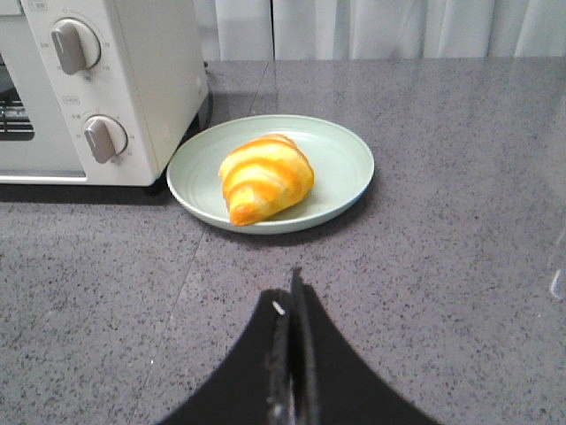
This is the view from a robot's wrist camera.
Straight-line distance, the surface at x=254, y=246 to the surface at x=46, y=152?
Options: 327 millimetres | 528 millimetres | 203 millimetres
203 millimetres

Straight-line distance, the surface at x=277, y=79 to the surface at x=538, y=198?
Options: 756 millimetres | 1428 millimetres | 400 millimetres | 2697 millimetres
400 millimetres

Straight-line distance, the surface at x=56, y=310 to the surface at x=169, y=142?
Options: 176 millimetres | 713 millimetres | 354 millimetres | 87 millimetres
176 millimetres

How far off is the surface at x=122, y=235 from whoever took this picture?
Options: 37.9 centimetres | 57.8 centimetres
37.9 centimetres

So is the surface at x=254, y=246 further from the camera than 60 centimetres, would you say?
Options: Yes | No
No

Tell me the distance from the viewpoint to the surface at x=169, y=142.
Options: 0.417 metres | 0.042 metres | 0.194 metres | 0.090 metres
0.417 metres

